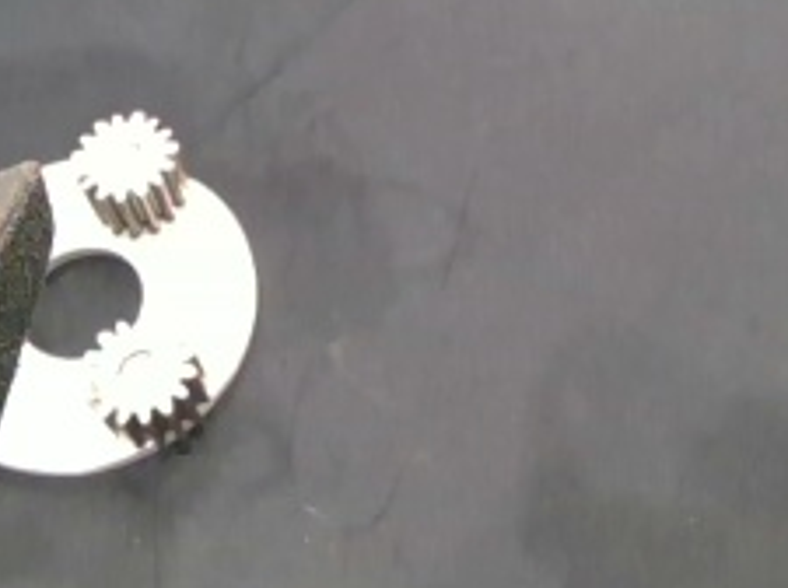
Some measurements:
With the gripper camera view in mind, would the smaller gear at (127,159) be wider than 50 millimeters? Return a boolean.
False
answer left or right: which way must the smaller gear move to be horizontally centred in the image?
Right
